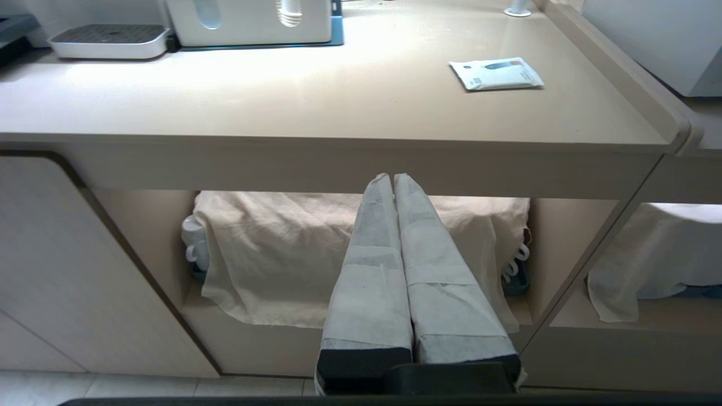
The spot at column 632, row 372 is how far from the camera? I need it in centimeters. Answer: Approximately 97 centimeters.
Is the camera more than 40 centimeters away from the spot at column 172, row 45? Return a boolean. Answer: true
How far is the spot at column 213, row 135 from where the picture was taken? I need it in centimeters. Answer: It's roughly 47 centimeters from the lens.
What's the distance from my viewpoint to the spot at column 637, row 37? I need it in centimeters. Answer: Approximately 59 centimeters.
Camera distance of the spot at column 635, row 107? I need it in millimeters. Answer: It's 511 millimeters away.
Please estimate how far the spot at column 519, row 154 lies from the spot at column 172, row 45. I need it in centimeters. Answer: ~62 centimeters
